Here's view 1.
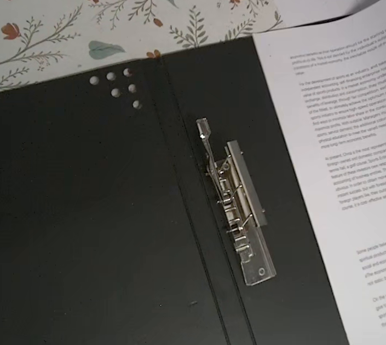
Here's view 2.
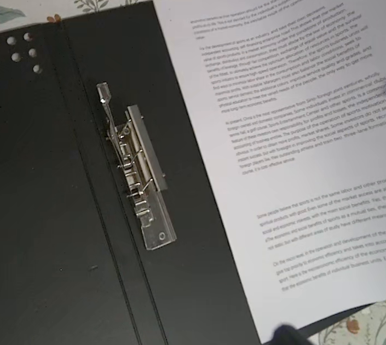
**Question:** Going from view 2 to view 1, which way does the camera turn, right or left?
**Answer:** left

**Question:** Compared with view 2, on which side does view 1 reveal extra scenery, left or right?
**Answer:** left

